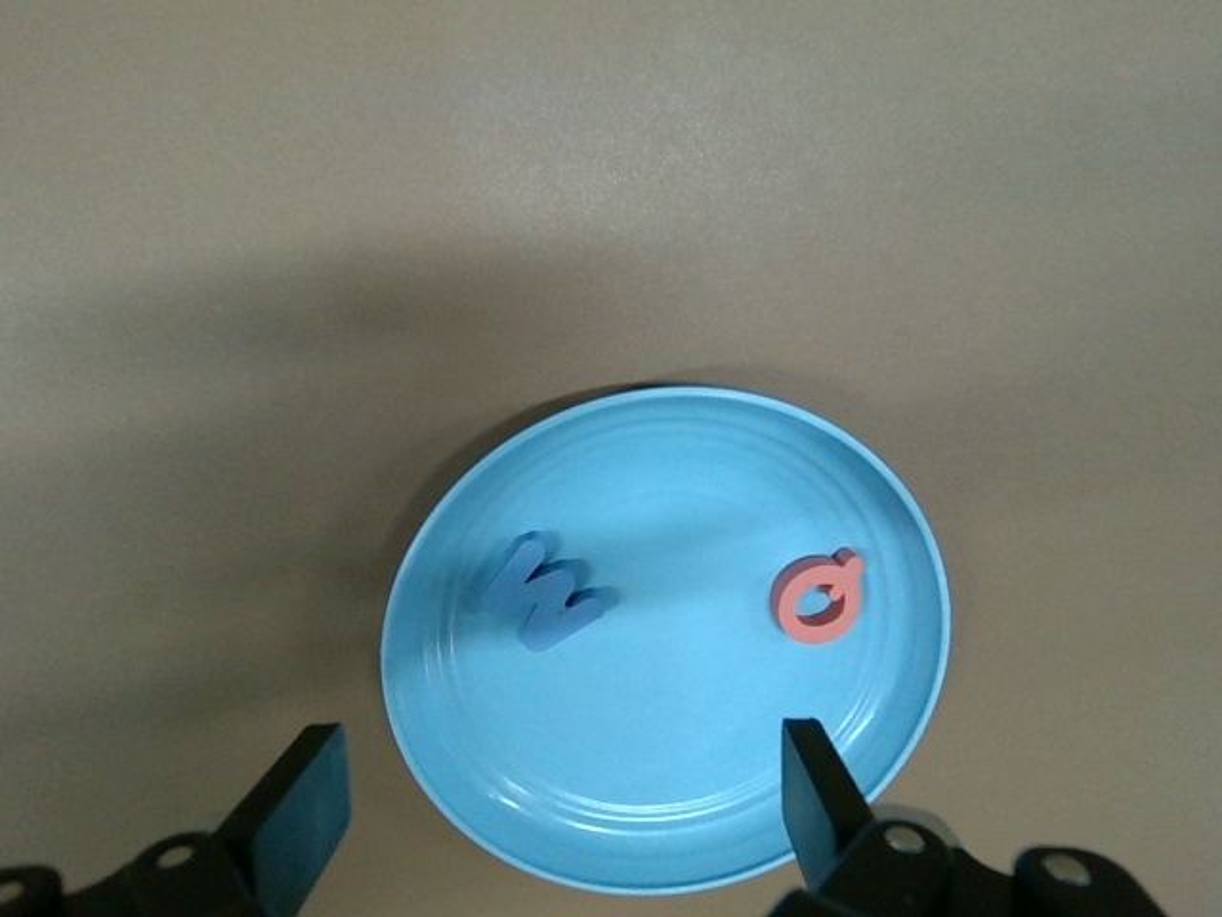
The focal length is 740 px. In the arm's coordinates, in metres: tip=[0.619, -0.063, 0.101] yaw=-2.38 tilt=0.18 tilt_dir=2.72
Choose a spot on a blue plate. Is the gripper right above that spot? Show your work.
Blue plate: at (608, 759)
Where the gripper would land: (561, 551)
Offset right in the image ≈ 0.015 m
Offset up in the image ≈ -0.089 m
Image right, in the arm's axes = (cos(yaw), sin(yaw)) = (cos(-2.38), sin(-2.38)) = (-0.724, -0.690)
Image up, in the arm's axes = (-sin(yaw), cos(yaw)) = (0.690, -0.724)
Move = offset right × image right + offset up × image up = 0.015 × (-0.724, -0.690) + (-0.089) × (0.690, -0.724) = (-0.072, 0.054) m
Target = tip + move = (0.619, -0.063) + (-0.072, 0.054) = (0.547, -0.009) m
Distance to move = √((-0.072)² + 0.054²) = 0.090 m
Lined up (within 0.02 m)? 0.090 ≥ 0.02, so no
